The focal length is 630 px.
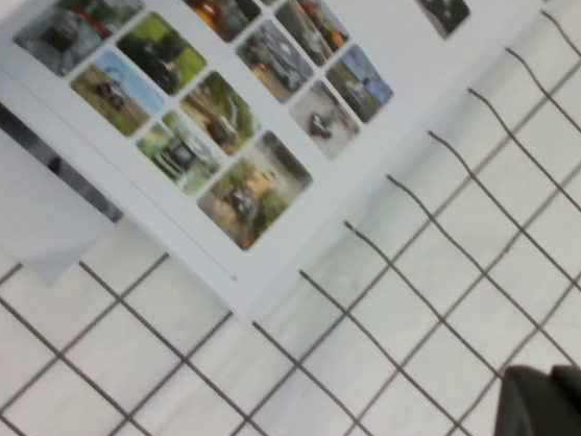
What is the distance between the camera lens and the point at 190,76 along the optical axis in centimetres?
33.6

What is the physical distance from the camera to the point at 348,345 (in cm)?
35.3

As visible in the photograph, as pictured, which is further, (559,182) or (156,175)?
(559,182)

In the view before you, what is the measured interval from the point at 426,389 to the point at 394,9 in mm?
224

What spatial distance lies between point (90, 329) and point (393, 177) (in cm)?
19.2

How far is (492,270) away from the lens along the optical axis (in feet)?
1.259

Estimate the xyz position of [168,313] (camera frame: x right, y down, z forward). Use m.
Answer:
(-0.065, 0.051, 0.335)

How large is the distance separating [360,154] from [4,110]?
19.4 centimetres

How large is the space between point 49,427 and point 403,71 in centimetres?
27.7

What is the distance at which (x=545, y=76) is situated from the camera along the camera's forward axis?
16.39 inches

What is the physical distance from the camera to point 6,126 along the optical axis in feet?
1.092

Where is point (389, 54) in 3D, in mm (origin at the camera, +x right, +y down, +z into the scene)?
(59, -97, 381)

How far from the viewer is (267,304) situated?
1.140ft

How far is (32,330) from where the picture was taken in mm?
319

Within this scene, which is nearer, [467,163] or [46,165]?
[46,165]

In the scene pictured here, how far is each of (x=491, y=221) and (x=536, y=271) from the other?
4.2 cm

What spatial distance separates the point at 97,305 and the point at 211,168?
92 mm

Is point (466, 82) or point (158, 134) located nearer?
point (158, 134)

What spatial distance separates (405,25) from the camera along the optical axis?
1.264 feet

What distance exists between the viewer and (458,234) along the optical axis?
383 millimetres

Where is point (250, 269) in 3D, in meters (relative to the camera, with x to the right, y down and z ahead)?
(-0.022, 0.028, 0.345)
